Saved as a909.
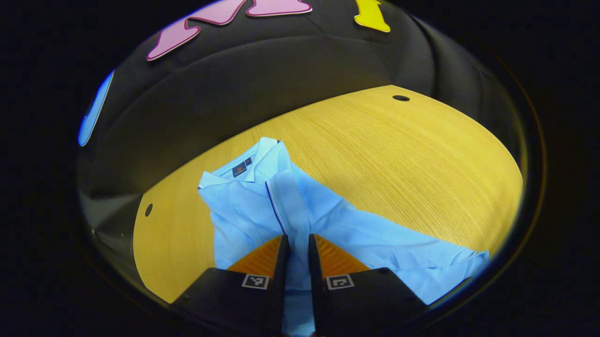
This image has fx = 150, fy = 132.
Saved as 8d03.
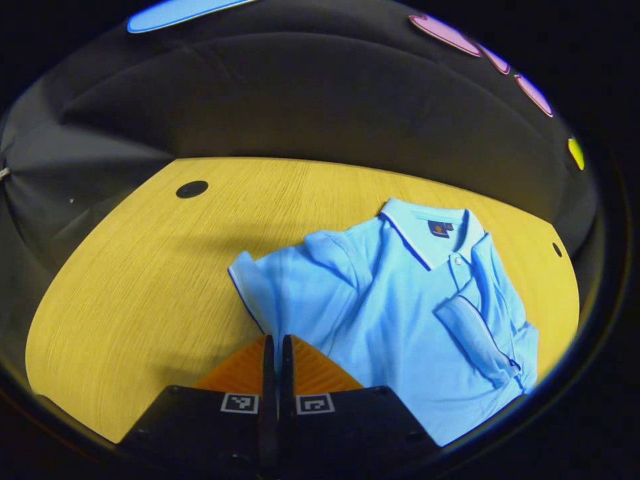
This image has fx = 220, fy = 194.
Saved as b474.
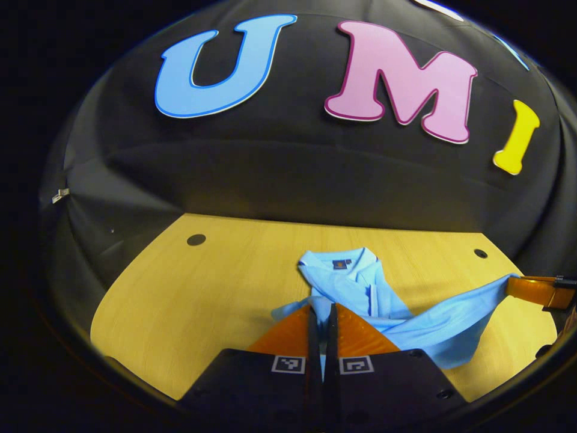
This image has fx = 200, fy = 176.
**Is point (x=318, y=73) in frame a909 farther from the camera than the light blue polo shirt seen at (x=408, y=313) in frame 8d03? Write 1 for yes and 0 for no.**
1

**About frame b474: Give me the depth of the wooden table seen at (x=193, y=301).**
30.3 centimetres.

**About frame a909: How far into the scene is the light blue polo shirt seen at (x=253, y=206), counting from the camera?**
16.6 centimetres.

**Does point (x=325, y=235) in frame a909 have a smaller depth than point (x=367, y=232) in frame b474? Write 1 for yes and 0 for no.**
1

